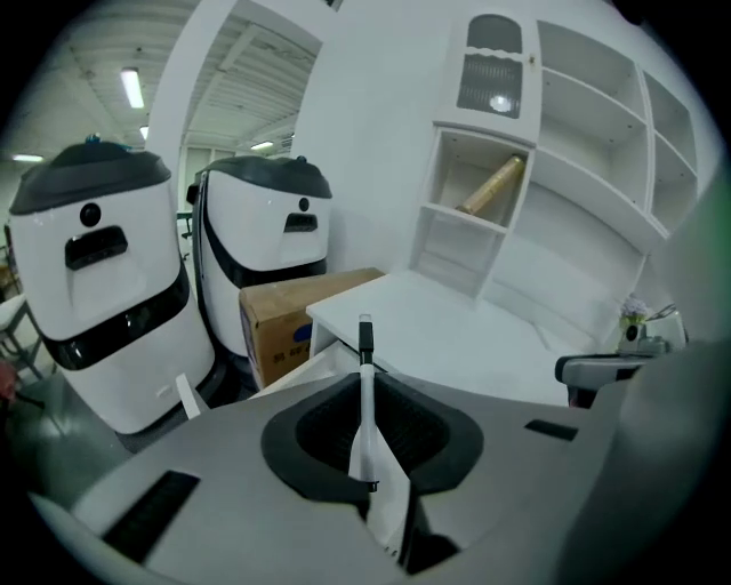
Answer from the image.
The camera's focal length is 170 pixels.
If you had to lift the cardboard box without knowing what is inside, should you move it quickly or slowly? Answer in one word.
Slowly
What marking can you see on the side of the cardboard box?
It has a dark blue oval printed on its side.
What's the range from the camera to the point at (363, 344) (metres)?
0.120 m
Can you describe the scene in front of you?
A white desk stands against a white wall, with mostly empty white shelves and a small glass-fronted cabinet above it. On the left are two large white machines with dark tops, and a brown cardboard box sits beside the desk. A gold-coloured tube leans inside one of the shelf compartments.
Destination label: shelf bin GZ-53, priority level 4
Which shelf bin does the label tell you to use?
The label says to use shelf bin GZ-53.
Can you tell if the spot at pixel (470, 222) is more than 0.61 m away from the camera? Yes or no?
No
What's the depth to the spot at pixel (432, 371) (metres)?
0.244 m
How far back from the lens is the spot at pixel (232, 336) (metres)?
0.625 m
